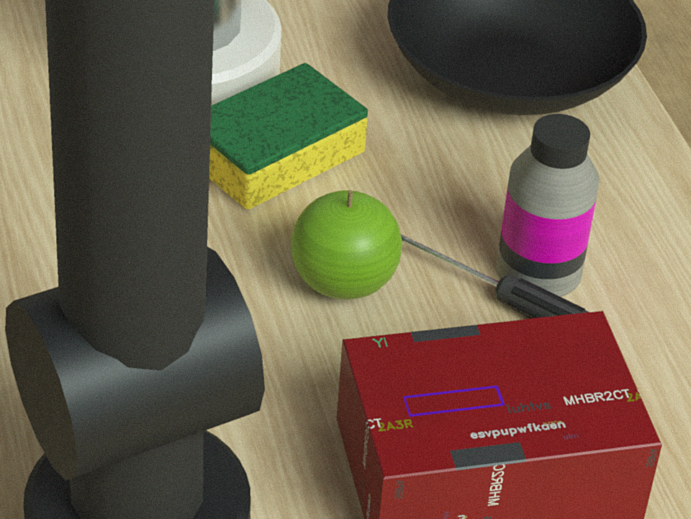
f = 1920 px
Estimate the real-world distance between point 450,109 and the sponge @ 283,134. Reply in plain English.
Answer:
It's about 12.8 centimeters.
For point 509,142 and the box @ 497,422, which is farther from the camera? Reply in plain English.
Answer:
I think point 509,142.
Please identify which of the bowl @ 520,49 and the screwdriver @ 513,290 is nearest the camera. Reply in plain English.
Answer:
Should be the screwdriver.
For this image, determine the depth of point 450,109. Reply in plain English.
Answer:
Maybe 117.1 centimeters.
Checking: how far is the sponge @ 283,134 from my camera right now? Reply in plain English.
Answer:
It's 109.2 centimeters away.
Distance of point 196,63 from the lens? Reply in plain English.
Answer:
It's roughly 69.4 centimeters from the lens.
